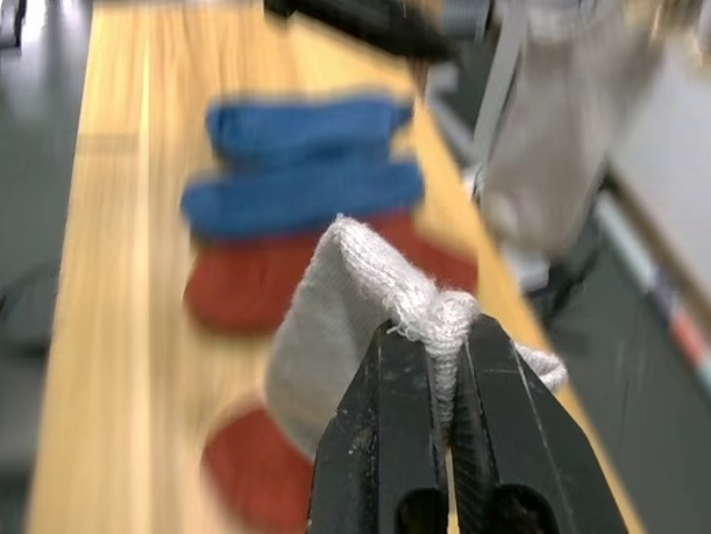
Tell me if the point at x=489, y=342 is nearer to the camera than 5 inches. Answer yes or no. yes
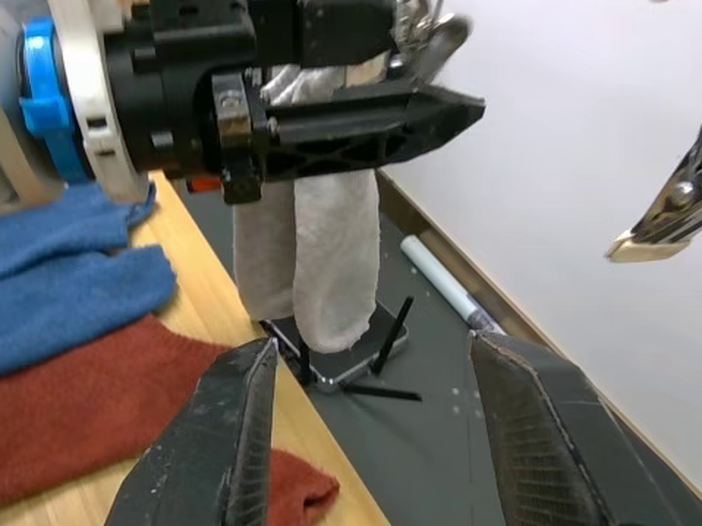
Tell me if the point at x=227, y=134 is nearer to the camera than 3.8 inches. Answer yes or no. no
